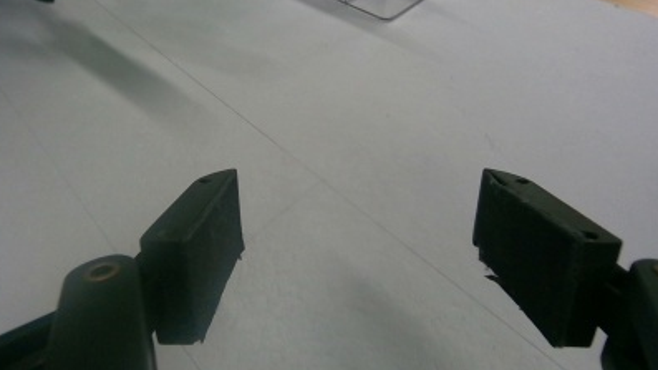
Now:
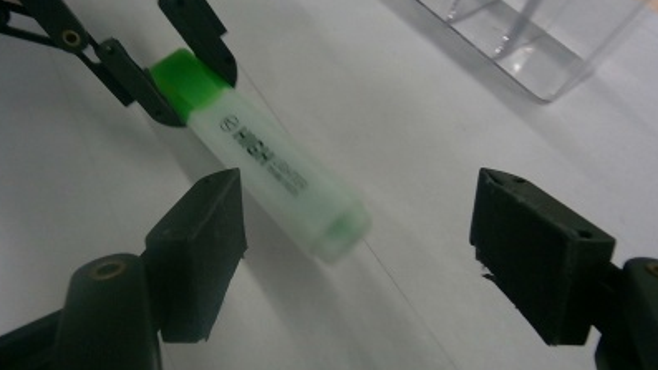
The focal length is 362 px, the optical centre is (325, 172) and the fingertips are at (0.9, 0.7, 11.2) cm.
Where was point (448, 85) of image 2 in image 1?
[312, 23]
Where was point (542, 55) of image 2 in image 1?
out of view
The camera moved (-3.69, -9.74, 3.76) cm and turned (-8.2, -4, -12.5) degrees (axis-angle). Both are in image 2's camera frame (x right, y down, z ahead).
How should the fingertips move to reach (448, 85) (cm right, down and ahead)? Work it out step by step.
Match in image 1: (312, 23)
Lens distortion: small
Corrected for the turn = (312, 23) rotated by (8.2, 4, 12.5) degrees = (378, -38)
Disparity in y = -38 − 85 = -123 px
Pixels from centre = -38 − 172 = -210 px
Depth = (focal length × move down − pixels from centre × move ahead) / disparity = (362 × (-9.74) − (-210) × 3.76) / (-123) = (-3525.88 − (-789.6)) / (-123) = -2736.28 / (-123) = 22.2 cm
Right of the camera = (x − centre x) × depth / focal length = (448 − 325) × 22.2 / 362 = 7.5 cm
Down from the camera = (y − centre y) × depth / focal length = (85 − 172) × 22.2 / 362 = -5.3 cm
Offset = (right, down, depth) − fingertips = (7.5, -5.3, 22.2) − (0.9, 0.7, 11.2) = (6.6, -6.0, 11.0) cm
Is that point where the fingertips would close? no
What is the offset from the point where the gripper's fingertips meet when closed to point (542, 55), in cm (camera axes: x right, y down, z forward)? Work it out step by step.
Match in image 1: out of view, so can't triangulate
Depth by eye ≈ 22.6 cm
Right of the camera ≈ 13.7 cm
Down from the camera ≈ -7.4 cm
Offset = (right, down, depth) − fingertips = (13.7, -7.4, 22.6) − (0.9, 0.7, 11.2) = (12.8, -8.1, 11.4) cm
Is that point where the fingertips would close? no
